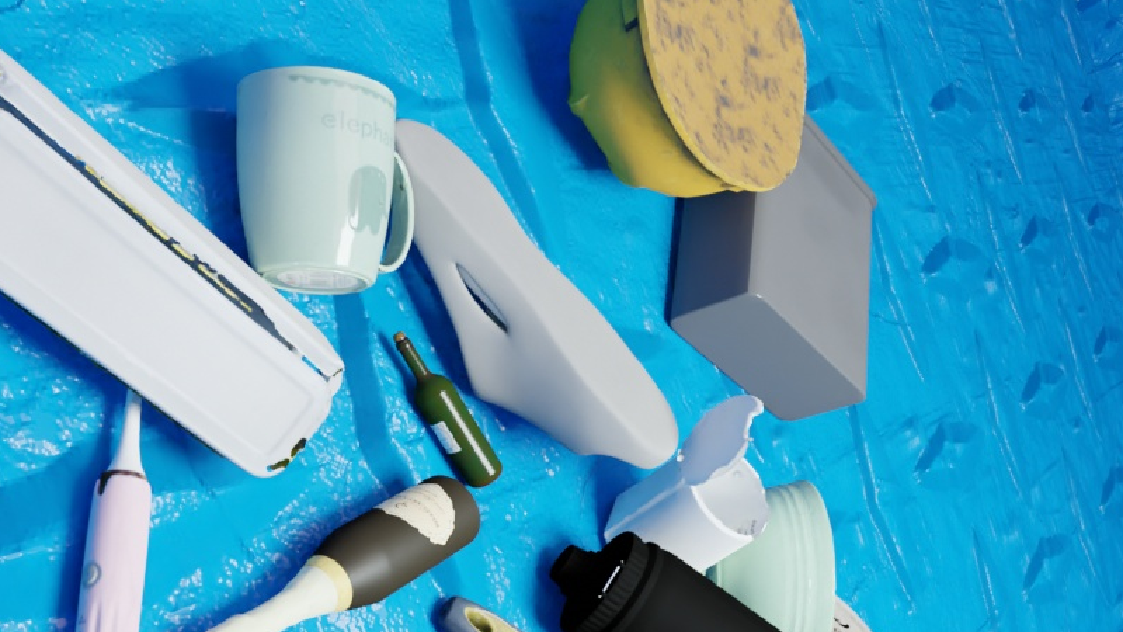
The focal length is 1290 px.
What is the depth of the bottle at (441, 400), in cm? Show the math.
Edge pixels: (395, 333), (487, 486)
Actual size ≈ 10.8 cm
Size in the image = sqrt((487 - 395)^2 + (486 - 333)^2) = 179 px
Distance = focal length * actual size / size in the image = 1290 * 10.8 / 179 = 77.8 cm
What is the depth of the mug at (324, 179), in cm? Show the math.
Edge pixels: (324, 67), (324, 294)
Actual size ≈ 12.5 cm
Size in the image = 294 - 67 = 227 px
Distance = focal length * actual size / size in the image = 1290 * 12.5 / 227 = 71.0 cm
